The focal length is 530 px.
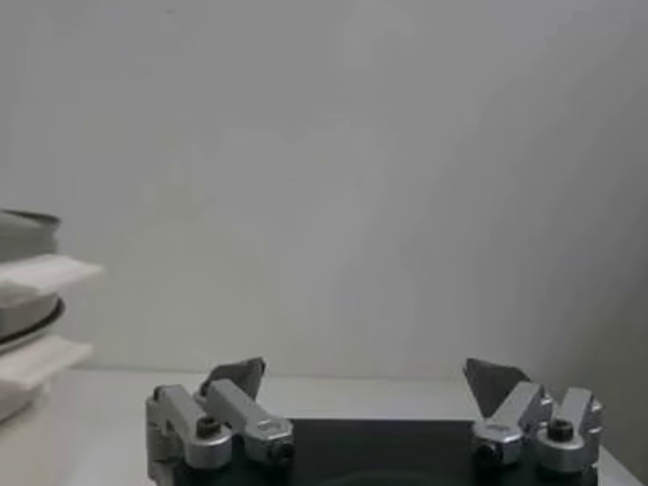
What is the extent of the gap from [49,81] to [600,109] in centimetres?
70.6

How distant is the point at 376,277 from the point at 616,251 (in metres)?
0.324

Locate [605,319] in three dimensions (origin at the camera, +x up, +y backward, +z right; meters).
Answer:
(-0.104, -0.705, 0.382)

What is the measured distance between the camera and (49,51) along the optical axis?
673 mm

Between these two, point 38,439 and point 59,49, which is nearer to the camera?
point 38,439

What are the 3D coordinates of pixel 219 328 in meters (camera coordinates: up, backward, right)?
(-0.112, -0.703, -0.137)

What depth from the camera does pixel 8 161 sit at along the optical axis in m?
0.685

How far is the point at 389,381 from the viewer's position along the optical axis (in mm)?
698

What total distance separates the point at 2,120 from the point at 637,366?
90.1 cm

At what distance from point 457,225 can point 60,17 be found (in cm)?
56.7

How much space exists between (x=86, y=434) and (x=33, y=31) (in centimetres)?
49.2

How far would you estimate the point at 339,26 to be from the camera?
2.176 ft

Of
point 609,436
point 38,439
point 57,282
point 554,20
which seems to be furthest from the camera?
point 609,436

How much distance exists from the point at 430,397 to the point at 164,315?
358 millimetres

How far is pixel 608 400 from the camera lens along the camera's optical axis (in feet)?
2.355

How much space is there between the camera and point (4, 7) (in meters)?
0.669

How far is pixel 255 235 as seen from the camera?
69.0 cm

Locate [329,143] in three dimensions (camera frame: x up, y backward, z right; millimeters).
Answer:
(127, -678, 8)

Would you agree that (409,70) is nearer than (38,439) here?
No

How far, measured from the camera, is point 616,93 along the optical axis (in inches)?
26.49

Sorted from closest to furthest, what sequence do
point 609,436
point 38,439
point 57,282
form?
point 57,282 < point 38,439 < point 609,436

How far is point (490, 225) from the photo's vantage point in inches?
27.16
